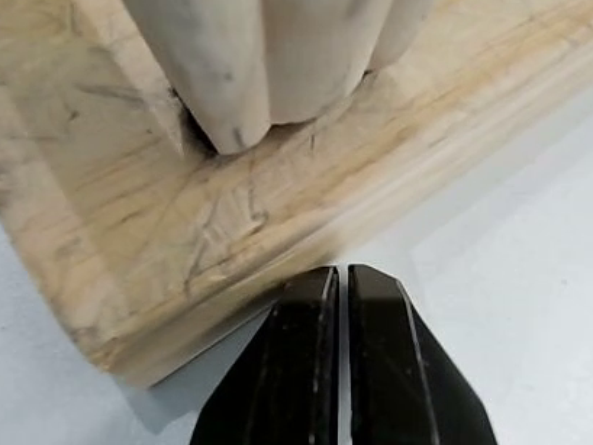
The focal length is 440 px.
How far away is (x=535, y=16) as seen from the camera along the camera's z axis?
9.4 cm

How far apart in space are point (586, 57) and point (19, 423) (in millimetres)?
144

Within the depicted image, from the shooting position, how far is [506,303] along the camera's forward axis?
3.74 inches

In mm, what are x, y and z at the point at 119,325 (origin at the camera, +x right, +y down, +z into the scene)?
(-26, 16, 69)

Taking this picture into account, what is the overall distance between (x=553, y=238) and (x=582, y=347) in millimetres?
27

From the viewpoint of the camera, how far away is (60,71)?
8.8 cm

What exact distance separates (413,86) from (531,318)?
0.187 ft

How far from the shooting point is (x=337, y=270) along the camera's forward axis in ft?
0.31

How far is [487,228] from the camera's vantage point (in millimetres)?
104

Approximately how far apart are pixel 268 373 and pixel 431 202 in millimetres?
63

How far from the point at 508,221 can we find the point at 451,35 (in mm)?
45

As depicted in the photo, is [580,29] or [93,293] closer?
[93,293]

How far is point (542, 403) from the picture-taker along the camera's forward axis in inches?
3.35

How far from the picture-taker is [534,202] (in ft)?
0.35

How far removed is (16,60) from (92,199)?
0.03m

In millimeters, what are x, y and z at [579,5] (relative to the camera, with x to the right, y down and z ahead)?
(63, -48, 95)

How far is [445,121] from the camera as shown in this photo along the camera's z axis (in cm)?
8.3

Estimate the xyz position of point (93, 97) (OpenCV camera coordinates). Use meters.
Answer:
(-0.036, -0.022, 0.085)

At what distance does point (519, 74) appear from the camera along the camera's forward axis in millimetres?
89

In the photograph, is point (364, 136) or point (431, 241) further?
point (431, 241)

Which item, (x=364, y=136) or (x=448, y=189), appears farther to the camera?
(x=448, y=189)
